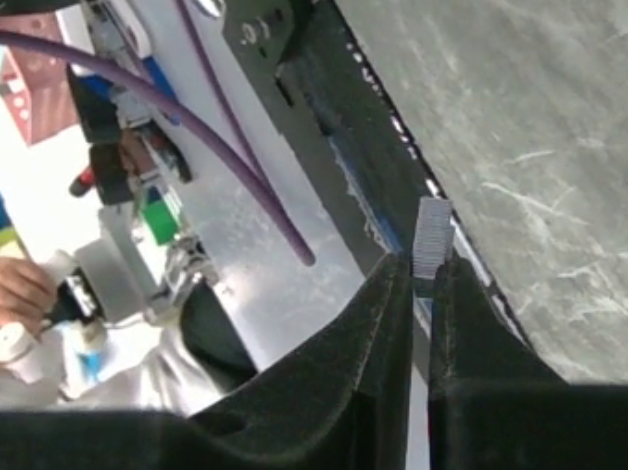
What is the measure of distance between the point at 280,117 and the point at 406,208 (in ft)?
0.354

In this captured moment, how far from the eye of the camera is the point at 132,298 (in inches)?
42.48

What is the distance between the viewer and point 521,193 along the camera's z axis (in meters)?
0.265

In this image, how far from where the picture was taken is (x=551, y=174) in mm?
244

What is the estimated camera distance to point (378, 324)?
0.105 meters

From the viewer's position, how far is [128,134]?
2.352 feet

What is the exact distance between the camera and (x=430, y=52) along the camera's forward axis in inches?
10.83

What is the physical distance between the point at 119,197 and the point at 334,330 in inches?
23.76

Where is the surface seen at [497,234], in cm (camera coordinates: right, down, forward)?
(6.8, 0.0, 29.2)

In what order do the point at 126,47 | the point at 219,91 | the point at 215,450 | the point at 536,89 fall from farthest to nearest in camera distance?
the point at 126,47
the point at 219,91
the point at 536,89
the point at 215,450

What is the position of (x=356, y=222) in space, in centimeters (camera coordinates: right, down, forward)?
(2.2, -0.6, 39.9)

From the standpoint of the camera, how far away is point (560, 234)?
255mm

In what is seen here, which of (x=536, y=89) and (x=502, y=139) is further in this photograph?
(x=502, y=139)

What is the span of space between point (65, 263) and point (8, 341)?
7.31 inches

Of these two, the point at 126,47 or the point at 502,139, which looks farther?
the point at 126,47

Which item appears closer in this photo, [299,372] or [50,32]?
[299,372]

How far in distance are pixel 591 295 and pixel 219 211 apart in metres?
0.445

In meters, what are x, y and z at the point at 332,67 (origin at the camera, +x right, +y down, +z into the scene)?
(0.009, -0.074, 0.353)

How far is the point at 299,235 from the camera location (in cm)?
48.4

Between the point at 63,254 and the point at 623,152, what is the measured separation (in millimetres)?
936

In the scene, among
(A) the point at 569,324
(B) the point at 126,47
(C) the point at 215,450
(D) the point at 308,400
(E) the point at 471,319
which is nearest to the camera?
(C) the point at 215,450

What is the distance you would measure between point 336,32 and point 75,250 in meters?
0.811

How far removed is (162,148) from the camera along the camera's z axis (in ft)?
2.308
